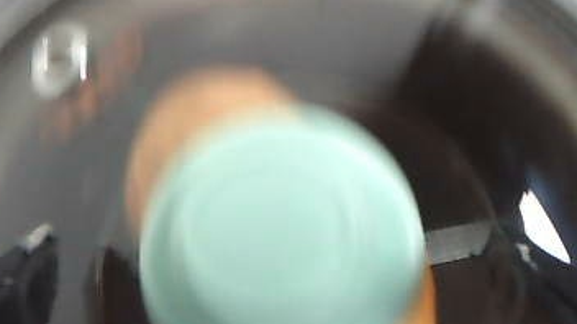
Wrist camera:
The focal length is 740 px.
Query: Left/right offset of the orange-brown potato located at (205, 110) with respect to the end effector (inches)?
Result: 0.7 inches left
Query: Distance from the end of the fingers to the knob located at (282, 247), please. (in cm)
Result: 1.3 centimetres
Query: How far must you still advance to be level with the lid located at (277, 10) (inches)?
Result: 2.7 inches
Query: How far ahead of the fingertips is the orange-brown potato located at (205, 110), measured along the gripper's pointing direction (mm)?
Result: 52 millimetres
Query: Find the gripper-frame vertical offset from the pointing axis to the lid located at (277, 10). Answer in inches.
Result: 0.9 inches up
